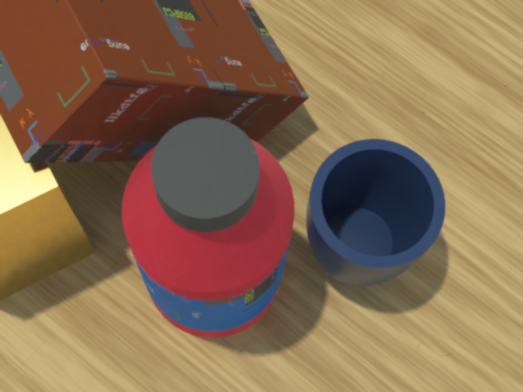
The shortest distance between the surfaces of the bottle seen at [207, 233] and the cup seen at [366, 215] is 8 millimeters.
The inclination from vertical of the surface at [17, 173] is 90°.
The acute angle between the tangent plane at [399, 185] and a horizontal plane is 86°.
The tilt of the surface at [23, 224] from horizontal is 90°.
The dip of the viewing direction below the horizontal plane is 71°.
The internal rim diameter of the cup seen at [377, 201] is 40 millimeters.
